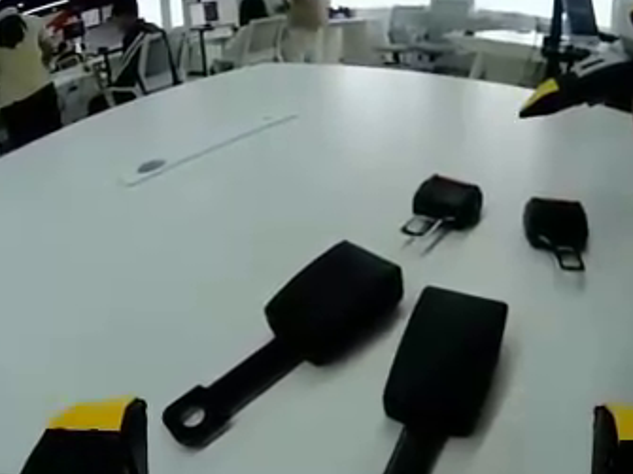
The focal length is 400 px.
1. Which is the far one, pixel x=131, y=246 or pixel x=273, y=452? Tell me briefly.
Pixel x=131, y=246 is further.
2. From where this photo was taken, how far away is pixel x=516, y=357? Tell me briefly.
Around 20.7 cm.
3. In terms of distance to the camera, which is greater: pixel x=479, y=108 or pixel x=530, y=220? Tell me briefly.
Pixel x=479, y=108, it's more distant.
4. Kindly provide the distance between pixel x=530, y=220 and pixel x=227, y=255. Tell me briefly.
Roughly 24.6 cm in a straight line.
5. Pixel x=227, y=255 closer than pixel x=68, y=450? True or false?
false
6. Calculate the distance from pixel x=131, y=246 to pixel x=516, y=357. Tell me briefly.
roughly 32.9 cm
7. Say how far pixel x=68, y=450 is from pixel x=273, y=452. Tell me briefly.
Around 12.8 cm.
